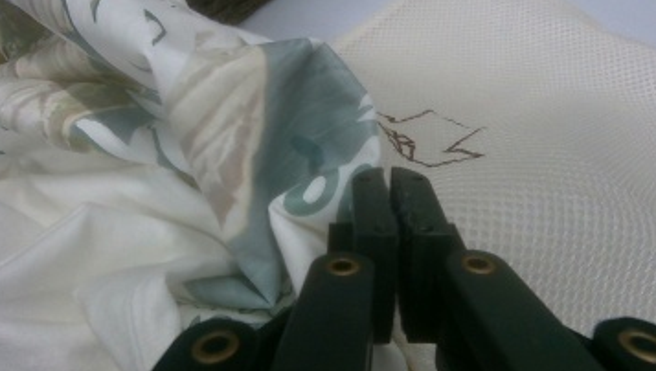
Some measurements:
[INFO] distant one of the spot at pixel column 638, row 186, the spot at pixel column 70, row 326: the spot at pixel column 638, row 186
[INFO] measured depth of the spot at pixel column 74, row 10: 12.6 cm
[INFO] the spot at pixel column 157, row 15-to-spot at pixel column 113, row 186 depth gap: 6.9 cm
[INFO] dist the spot at pixel column 68, row 142 to the spot at pixel column 113, row 186: 2.6 cm
[INFO] depth to the spot at pixel column 70, row 142: 17.8 cm
